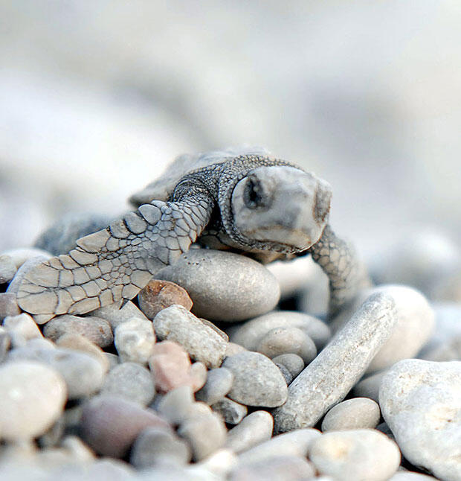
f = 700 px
* **the pebble at (337, 365) grasp width (metres):** 0.008
* **the round stone at (223, 284) width (metres):** 0.014
* **object length the round stone at (223, 284) (metres):** 0.024
* **the round stone at (223, 284) ↔ the turtle hatchling at (201, 217) distance (metres):** 0.014
